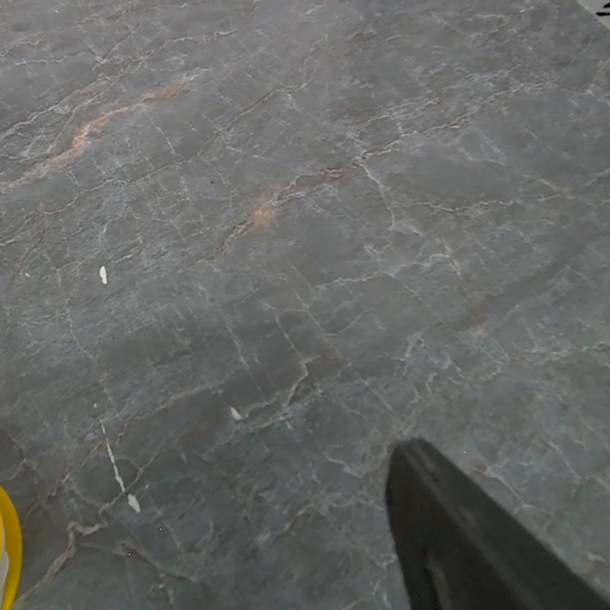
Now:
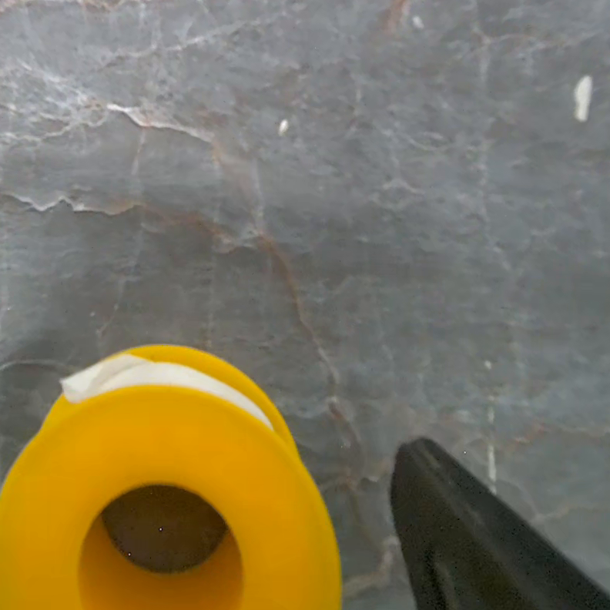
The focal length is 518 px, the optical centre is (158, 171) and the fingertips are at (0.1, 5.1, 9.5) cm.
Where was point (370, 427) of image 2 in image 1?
[45, 466]
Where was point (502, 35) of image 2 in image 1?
[64, 265]
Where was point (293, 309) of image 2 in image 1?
out of view
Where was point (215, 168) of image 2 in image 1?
out of view
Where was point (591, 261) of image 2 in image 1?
[126, 337]
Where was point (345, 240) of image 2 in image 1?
[14, 379]
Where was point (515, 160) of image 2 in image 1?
[82, 310]
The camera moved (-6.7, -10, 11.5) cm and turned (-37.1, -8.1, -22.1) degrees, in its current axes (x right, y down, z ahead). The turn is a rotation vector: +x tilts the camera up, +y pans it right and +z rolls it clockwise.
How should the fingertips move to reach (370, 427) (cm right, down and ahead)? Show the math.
Match in image 1: (45, 466)
Lens distortion: small
Corrected for the turn = (45, 466) rotated by (37.1, 8.1, 22.1) degrees = (100, 67)
Disparity in y = 67 − 427 = -360 px
Pixels from centre = 67 − 171 = -104 px
Depth = (focal length × move down − pixels from centre × move ahead) / disparity = (518 × (-10) − (-104) × 11.5) / (-360) = (-5180 − (-1196)) / (-360) = -3984 / (-360) = 11.1 cm
Right of the camera ≈ 4.6 cm
Down from the camera ≈ 5.1 cm
From the fingertips = (right, down, depth) − fingertips = (4.6, 5.1, 11.1) − (0.1, 5.1, 9.5) = (4.5, 0.0, 1.6) cm
Would the fingertips close on that exact spot? maybe
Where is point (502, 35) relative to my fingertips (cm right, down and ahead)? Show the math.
Match in image 1: (64, 265)
Lens distortion: small
Corrected for the turn = (64, 265) rotated by (37.1, 8.1, 22.1) degrees = (172, -115)
Disparity in x = 172 − 502 = -330 px
Pixels from centre = 172 − 158 = 14 px
Depth = (focal length × move right − pixels from centre × move ahead) / disparity = (518 × (-6.7) − 14 × 11.5) / (-330) = (-3470.6 − 161) / (-330) = -3631.6 / (-330) = 11.0 cm
Right of the camera ≈ 7.3 cm
Down from the camera ≈ -2.7 cm
From the fingertips = (right, down, depth) − fingertips = (7.3, -2.7, 11.0) − (0.1, 5.1, 9.5) = (7.2, -7.8, 1.5) cm
Would the fingertips close on that exact spot? no
